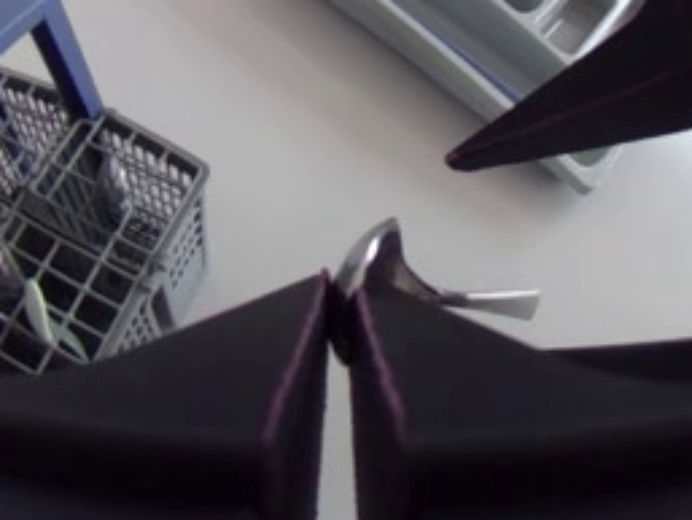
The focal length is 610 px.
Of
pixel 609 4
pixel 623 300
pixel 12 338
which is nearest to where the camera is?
pixel 12 338

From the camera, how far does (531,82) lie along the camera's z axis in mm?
477

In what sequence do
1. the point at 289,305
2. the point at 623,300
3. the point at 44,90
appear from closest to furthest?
the point at 289,305 → the point at 44,90 → the point at 623,300

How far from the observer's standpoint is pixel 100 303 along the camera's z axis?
0.244 metres

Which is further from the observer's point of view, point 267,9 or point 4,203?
point 267,9

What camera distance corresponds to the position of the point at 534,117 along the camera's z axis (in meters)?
0.152

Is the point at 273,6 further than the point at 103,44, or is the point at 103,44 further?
the point at 273,6

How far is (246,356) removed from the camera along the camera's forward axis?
6.6cm

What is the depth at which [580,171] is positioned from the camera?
16.46 inches

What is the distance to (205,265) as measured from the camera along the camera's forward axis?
36.4 centimetres

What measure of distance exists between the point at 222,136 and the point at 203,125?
16 mm

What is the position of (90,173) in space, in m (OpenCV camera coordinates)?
(-0.118, -0.036, 0.264)

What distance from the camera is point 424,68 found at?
1.521 ft

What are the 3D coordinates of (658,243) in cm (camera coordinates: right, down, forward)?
(25.0, -0.3, 44.7)

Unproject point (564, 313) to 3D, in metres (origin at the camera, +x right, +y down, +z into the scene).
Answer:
(0.151, 0.042, 0.410)

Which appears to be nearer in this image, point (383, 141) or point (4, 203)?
point (4, 203)

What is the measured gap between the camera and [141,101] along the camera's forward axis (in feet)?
1.370

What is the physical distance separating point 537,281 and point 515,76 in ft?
0.591

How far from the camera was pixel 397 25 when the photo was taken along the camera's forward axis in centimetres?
42.8

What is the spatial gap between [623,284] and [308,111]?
0.270 metres

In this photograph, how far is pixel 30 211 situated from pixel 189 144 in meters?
0.179

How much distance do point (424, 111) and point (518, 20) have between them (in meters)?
0.110

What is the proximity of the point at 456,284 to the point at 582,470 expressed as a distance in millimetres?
366
